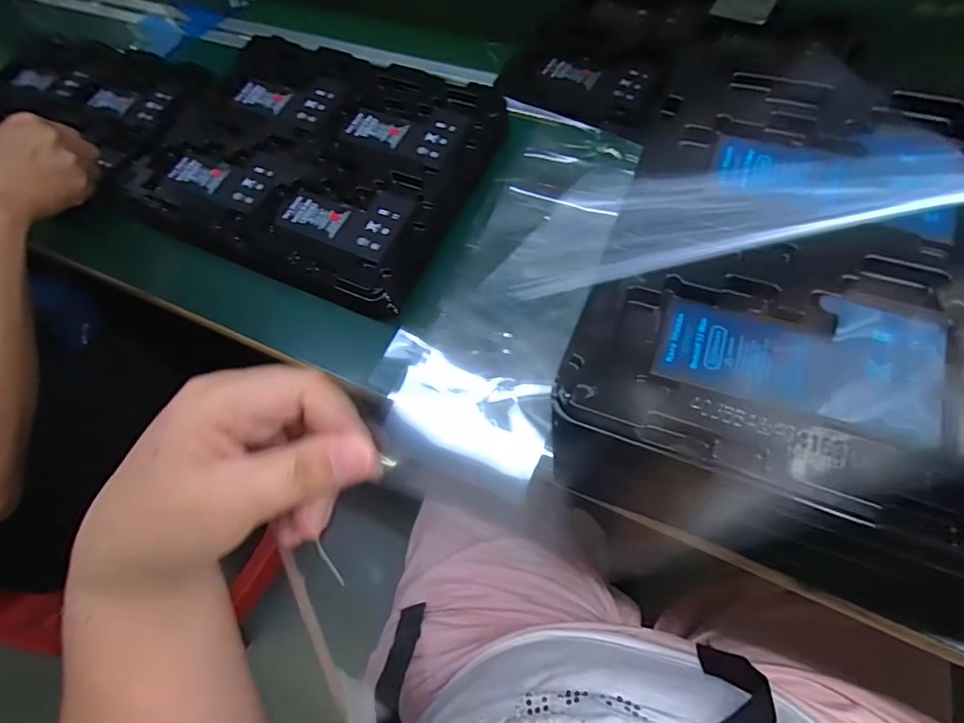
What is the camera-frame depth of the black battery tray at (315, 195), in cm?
44.6
